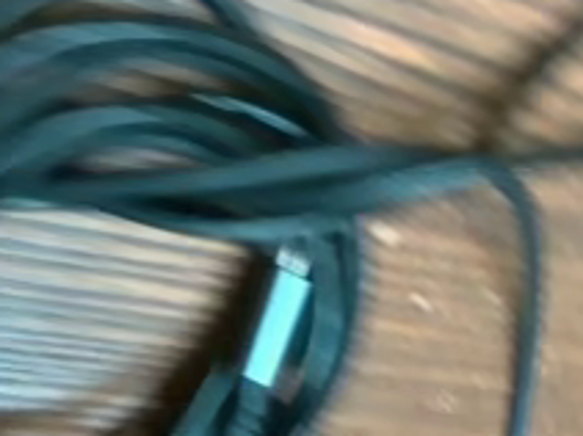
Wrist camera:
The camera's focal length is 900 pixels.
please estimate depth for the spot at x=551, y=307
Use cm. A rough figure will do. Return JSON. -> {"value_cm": 20}
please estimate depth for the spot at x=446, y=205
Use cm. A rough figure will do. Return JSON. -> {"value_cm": 18}
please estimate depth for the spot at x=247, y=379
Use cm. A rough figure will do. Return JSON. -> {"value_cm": 17}
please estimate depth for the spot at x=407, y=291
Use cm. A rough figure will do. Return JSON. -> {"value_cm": 19}
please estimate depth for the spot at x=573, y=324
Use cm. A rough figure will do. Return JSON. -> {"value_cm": 21}
